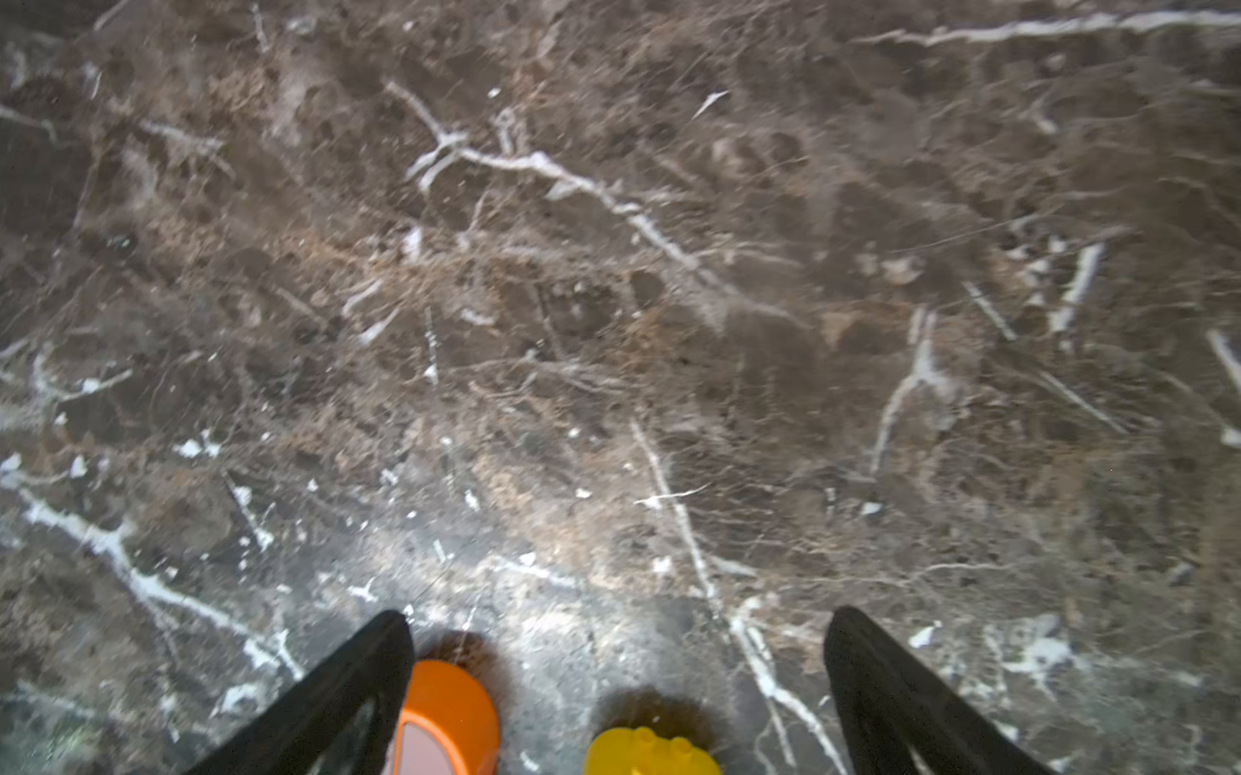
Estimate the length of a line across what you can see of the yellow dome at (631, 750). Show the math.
Physical size ≈ 5.1 cm
Endpoints: (587, 750), (706, 750)
Size in pixels = 706 - 587 = 119 px
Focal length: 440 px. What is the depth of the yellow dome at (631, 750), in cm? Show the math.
Distance = focal length · physical size / size in pixels = 440 · 5.1 / 119 = 18.9 cm
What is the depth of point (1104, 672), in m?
0.179
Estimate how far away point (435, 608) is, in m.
0.204
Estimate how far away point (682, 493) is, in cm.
19.6
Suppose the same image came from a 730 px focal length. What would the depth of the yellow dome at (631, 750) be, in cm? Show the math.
Distance = focal length · physical size / size in pixels = 730 · 5.1 / 119 = 31.3 cm
